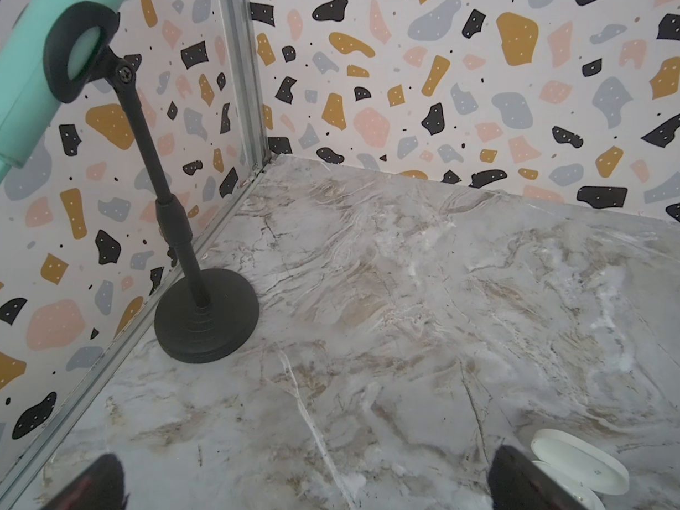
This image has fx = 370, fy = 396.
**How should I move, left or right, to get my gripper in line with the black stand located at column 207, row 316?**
left

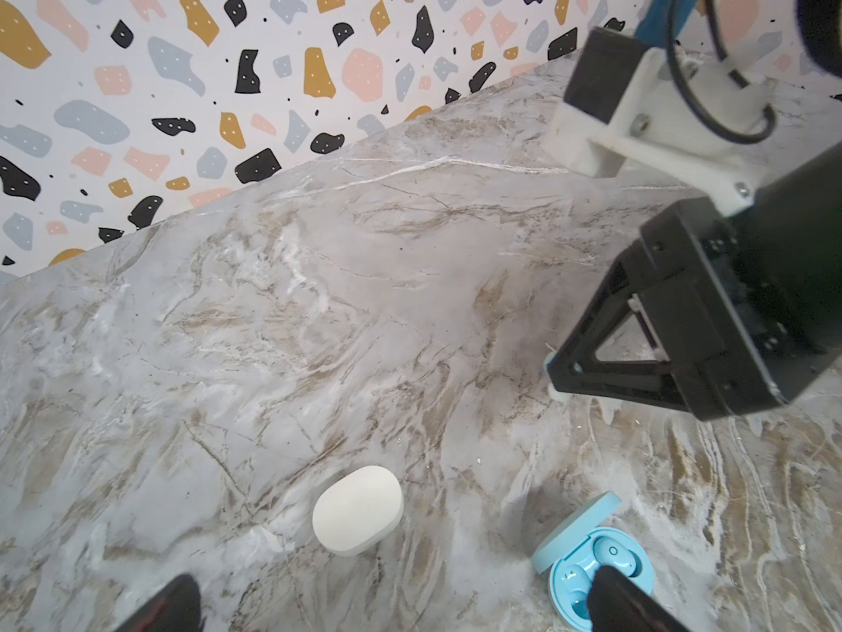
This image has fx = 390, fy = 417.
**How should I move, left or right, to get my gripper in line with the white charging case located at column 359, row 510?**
left

